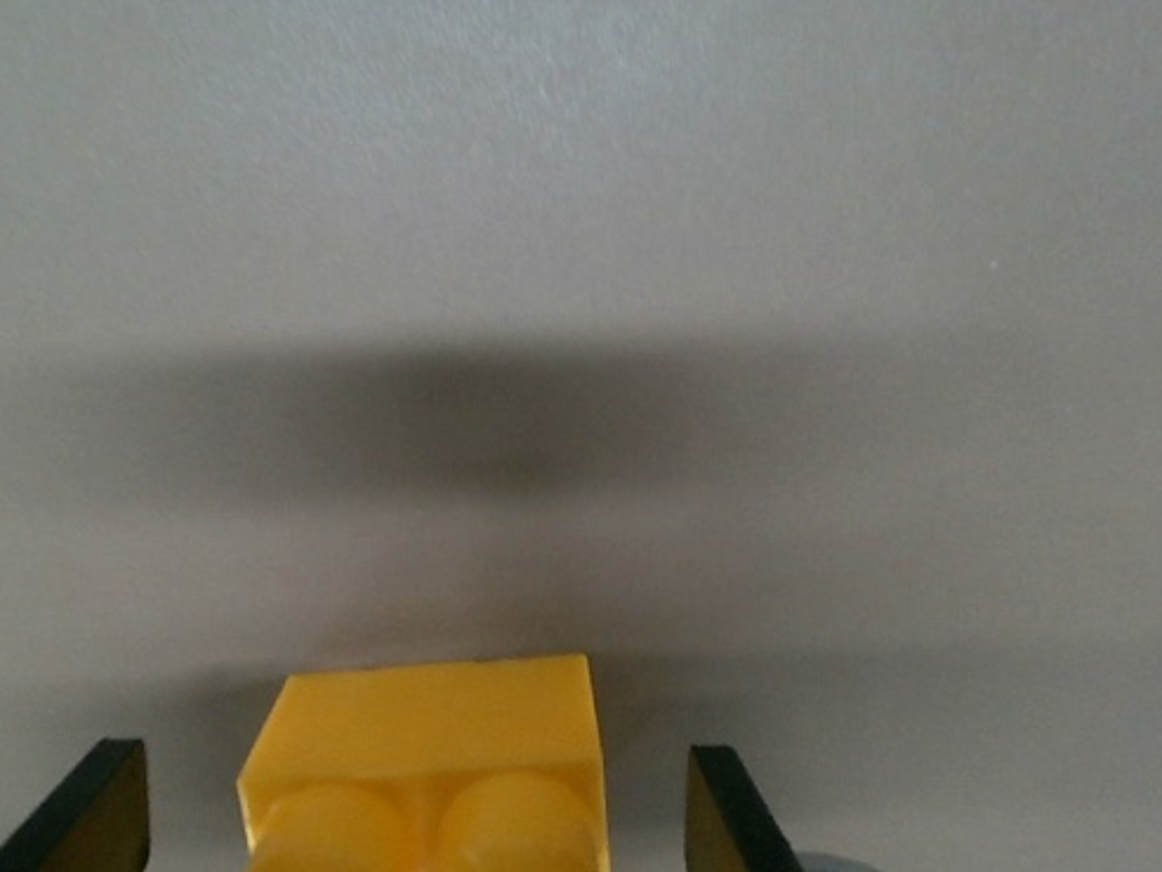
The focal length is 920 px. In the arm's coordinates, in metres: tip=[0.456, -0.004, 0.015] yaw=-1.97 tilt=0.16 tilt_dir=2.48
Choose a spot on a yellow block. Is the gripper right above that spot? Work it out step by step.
Yellow block: pixel (427, 797)
Going straight down, the gripper lands at: (421, 763)
Gap right in the image ≈ 0.003 m
Gap up in the image ≈ 0.001 m
Image right, in the arm's axes = (cos(yaw), sin(yaw)) = (cos(-1.97), sin(-1.97)) = (-0.389, -0.921)
Image up, in the arm's axes = (-sin(yaw), cos(yaw)) = (0.921, -0.389)
Move = gap right × image right + gap up × image up = 0.003 × (-0.389, -0.921) + 0.001 × (0.921, -0.389) = (0.000, -0.003) m
Target = tip + move = (0.456, -0.004) + (0.000, -0.003) = (0.456, -0.007) m
Distance to move = √(0.000² + (-0.003)²) = 0.003 m
Lined up (within 0.02 m)? 0.003 < 0.02, so yes
